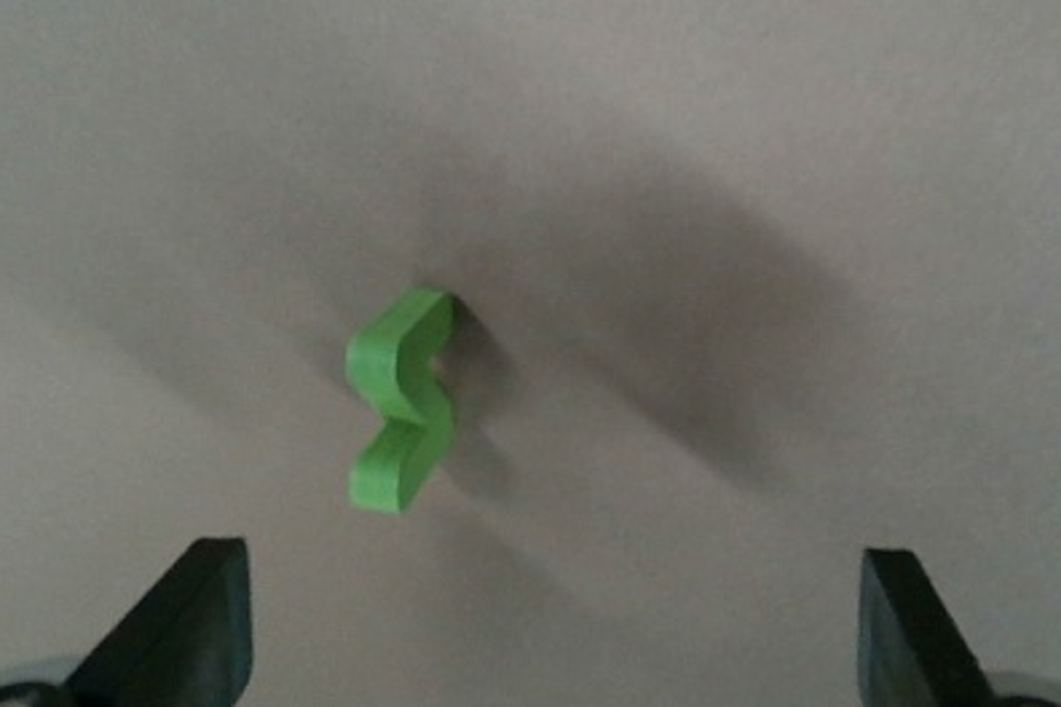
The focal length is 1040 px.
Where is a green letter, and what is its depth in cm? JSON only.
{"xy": [403, 397], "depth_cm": 16.7}
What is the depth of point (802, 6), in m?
0.17
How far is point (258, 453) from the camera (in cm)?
20.1
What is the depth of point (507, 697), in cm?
20.3
